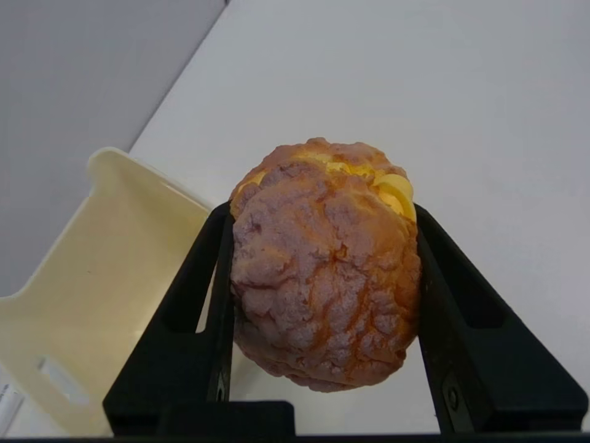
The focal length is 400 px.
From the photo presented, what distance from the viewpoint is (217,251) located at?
0.377 feet

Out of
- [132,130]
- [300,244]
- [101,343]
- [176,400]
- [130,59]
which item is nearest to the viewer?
[176,400]

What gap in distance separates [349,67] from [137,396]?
0.320m

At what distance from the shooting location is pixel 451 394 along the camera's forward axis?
0.288ft

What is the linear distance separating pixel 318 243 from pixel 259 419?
44mm

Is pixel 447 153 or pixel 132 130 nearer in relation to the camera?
pixel 447 153

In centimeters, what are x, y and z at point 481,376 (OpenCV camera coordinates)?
(3.5, 2.9, 7.5)

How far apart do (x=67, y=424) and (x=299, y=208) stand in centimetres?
16.6

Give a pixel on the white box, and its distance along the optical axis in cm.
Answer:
[95, 289], 24.5 cm

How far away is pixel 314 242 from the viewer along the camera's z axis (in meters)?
0.097

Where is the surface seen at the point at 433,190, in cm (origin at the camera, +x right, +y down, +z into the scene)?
(9.8, -2.2, 28.4)

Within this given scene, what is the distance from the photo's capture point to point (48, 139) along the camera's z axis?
0.306m

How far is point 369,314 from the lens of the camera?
10.0 cm

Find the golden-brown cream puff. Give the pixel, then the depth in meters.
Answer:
(326, 261), 0.097 meters

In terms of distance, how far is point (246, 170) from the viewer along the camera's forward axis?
33.2cm

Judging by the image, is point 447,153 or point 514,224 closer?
point 514,224

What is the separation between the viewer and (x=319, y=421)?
0.255m

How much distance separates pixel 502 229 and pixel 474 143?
66 mm

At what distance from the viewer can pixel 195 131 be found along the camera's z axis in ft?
1.180
